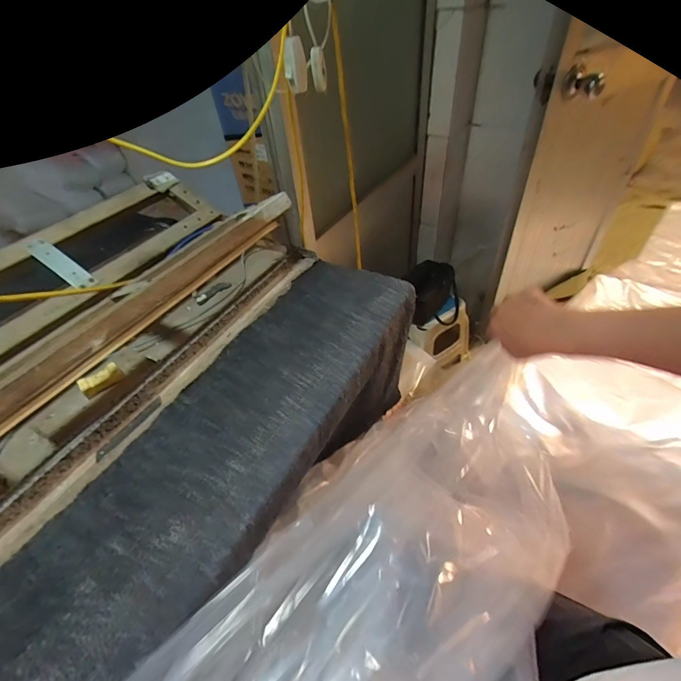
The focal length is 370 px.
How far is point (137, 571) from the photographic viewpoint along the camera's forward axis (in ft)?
1.137

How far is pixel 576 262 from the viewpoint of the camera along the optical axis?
58.21 inches

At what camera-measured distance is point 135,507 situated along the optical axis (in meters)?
0.389

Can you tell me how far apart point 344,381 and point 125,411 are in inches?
11.08

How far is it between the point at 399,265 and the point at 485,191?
0.431 meters

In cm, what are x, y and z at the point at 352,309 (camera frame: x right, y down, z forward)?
(2.0, -5.0, 58.6)

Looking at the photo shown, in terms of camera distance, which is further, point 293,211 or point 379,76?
point 379,76

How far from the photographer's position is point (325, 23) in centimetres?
54.0

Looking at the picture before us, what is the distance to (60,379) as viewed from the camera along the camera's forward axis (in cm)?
39.5

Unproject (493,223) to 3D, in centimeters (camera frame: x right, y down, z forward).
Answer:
(52.5, -40.3, 125.9)

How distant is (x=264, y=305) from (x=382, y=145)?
3.135 feet

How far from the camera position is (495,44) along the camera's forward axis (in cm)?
102.8

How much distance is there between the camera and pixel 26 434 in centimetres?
46.5

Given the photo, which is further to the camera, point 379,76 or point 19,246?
point 379,76

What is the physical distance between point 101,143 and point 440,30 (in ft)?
7.130

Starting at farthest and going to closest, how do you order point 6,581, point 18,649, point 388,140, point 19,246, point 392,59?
1. point 388,140
2. point 392,59
3. point 19,246
4. point 6,581
5. point 18,649

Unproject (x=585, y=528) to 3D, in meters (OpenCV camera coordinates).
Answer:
(0.515, 0.396, 0.770)

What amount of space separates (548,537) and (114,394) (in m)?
0.593

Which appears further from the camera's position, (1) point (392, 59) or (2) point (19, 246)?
(1) point (392, 59)

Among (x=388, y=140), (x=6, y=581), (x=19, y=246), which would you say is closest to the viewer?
(x=6, y=581)

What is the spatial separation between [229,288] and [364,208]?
948mm

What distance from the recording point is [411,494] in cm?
53.3

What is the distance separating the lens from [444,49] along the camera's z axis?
103.9 cm
